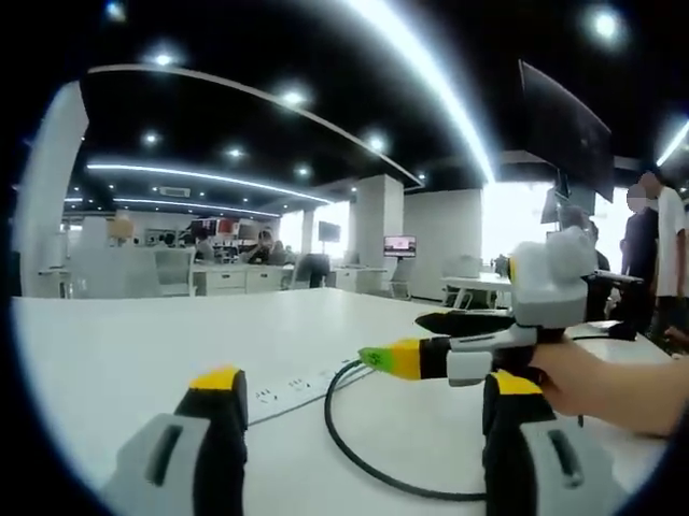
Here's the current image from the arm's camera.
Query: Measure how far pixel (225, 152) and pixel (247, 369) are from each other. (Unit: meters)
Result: 4.567m
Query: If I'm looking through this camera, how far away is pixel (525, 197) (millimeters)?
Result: 3453mm
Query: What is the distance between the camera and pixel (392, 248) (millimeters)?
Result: 4115mm
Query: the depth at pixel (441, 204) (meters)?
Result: 4.829m
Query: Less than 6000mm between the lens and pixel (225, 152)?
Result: yes
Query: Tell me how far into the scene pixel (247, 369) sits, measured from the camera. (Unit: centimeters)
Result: 23.8cm
